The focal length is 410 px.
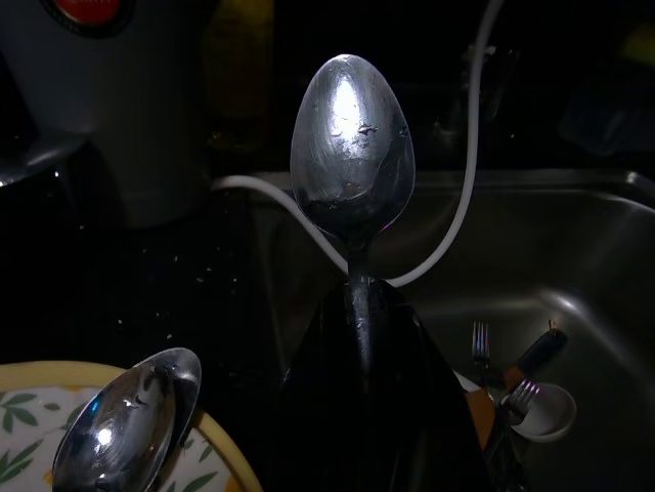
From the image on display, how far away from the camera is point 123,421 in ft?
0.522

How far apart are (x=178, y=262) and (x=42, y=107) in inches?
4.93

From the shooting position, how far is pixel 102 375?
0.618 feet

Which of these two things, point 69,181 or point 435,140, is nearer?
point 69,181

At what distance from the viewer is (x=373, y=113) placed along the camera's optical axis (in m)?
0.113

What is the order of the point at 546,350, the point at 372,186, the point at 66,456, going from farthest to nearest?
the point at 546,350 → the point at 66,456 → the point at 372,186

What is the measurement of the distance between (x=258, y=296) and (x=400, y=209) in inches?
7.38

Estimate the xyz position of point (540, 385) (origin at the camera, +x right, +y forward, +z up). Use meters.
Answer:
(0.253, 0.482, -0.165)

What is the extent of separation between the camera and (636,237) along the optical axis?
525 millimetres

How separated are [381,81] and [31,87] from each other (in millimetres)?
230

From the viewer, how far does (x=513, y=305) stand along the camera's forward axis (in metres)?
0.600

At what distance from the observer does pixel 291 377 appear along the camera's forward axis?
7.7cm

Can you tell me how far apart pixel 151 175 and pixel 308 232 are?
17.1 cm

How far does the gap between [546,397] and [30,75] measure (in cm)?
56.2

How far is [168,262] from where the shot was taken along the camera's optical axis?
0.948 ft

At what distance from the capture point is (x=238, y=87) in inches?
15.86

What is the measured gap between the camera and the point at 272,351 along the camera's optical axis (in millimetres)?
250

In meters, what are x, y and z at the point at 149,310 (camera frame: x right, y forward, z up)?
(-0.111, 0.255, -0.039)

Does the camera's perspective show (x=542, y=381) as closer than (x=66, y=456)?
No

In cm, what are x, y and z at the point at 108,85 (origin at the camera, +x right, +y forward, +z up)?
(-13.0, 24.0, 9.6)

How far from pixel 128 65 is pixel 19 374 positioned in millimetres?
175

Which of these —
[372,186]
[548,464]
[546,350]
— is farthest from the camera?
[546,350]

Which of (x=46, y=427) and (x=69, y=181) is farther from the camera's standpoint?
(x=69, y=181)
